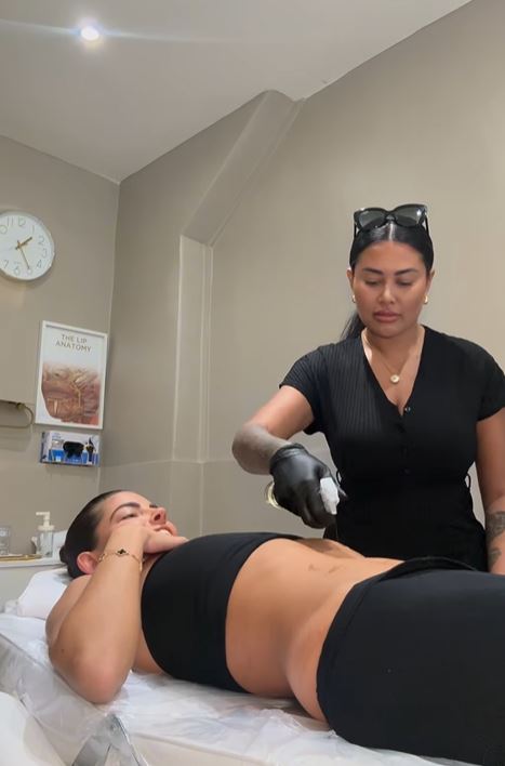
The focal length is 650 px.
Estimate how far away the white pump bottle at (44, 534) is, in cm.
220.1
